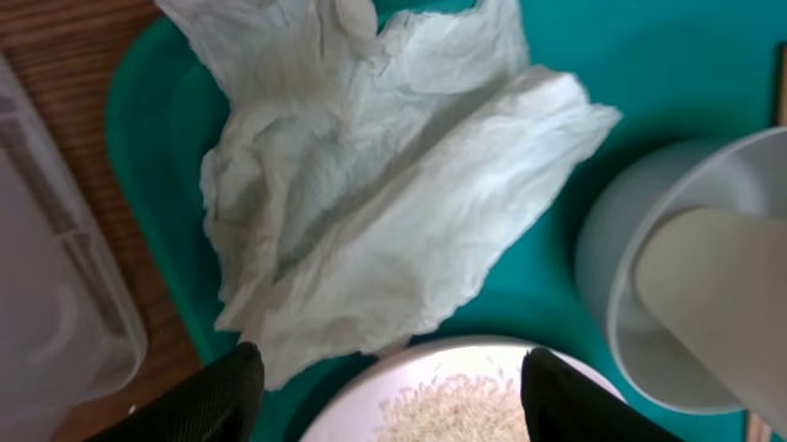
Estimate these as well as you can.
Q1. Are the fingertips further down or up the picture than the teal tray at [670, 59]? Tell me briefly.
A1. In the picture, the fingertips appear further down.

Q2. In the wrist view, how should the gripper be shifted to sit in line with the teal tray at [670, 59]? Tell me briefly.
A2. Shift 0.116m to the right and 0.061m up.

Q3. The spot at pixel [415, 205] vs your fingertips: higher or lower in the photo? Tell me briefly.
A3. The spot at pixel [415, 205] is higher in the photo.

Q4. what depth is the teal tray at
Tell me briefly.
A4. About 0.166m from the camera.

